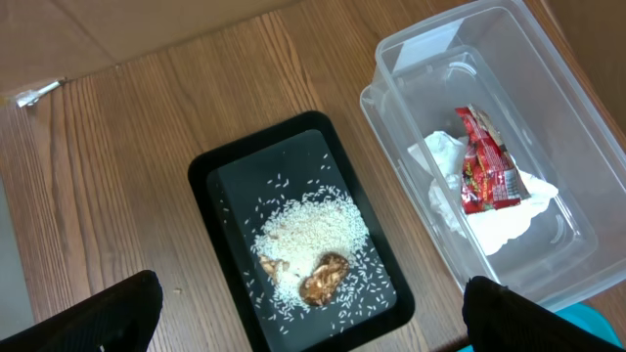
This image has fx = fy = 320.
the black tray at x=294, y=150 distance from fingertips:
0.336 metres
the red wrapper at x=492, y=189 left-right relation to gripper:
right
sideways move to the brown food scrap at x=318, y=287:
right: 0.005 metres
